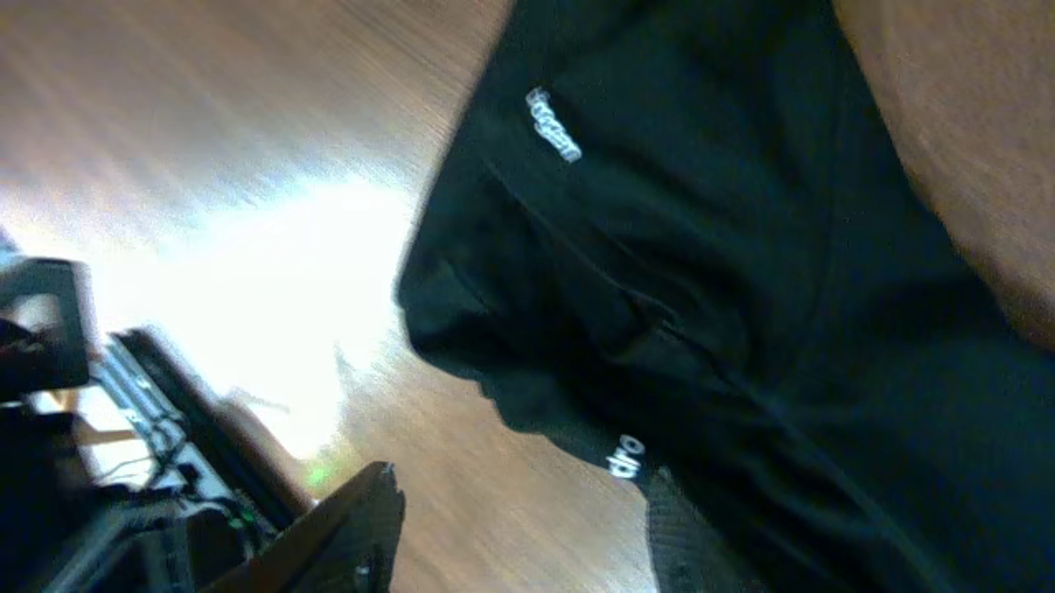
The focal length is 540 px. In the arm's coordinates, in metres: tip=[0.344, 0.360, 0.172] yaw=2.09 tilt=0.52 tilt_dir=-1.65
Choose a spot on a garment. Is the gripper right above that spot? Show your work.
Garment: pixel (694, 287)
Spot straight below the gripper: (678, 326)
Gap right in the picture ≈ 0.005 m
Gap up in the picture ≈ 0.018 m
Picture right, in the arm's axes = (cos(yaw), sin(yaw)) = (cos(2.09), sin(2.09)) = (-0.496, 0.868)
Picture up, in the arm's axes = (-sin(yaw), cos(yaw)) = (-0.868, -0.496)
Move = gap right × picture right + gap up × picture up = 0.005 × (-0.496, 0.868) + 0.018 × (-0.868, -0.496) = (-0.018, -0.005) m
Goal = tip + move = (0.344, 0.360) + (-0.018, -0.005) = (0.326, 0.355) m
Length of the move = √((-0.018)² + (-0.005)²) = 0.019 m
Lined up (within 0.02 m)? 0.019 < 0.02, so yes
